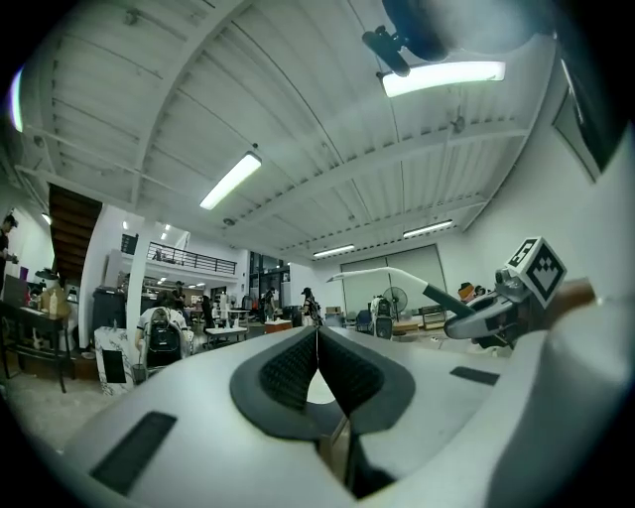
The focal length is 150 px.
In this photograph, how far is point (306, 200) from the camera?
8.234 feet

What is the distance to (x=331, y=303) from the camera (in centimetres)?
525.4

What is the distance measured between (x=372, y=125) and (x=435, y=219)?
11.042ft

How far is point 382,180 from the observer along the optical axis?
6.815ft

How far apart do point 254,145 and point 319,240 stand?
9.745 feet

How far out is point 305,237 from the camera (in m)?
4.022

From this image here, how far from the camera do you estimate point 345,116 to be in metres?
1.173

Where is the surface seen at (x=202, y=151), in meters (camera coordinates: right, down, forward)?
(-1.332, -1.204, 1.302)

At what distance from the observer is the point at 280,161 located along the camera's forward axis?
1665 mm

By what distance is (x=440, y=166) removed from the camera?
5.598ft

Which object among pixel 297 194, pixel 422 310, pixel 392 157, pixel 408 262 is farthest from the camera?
pixel 408 262

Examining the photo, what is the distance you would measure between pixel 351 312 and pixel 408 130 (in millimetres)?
5139

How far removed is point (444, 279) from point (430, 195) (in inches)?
121.80

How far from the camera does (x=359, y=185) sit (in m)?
2.183

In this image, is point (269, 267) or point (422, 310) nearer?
point (422, 310)

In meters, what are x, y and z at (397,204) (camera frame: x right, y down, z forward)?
(1.632, -0.990, 2.743)

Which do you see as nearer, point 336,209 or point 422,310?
point 336,209
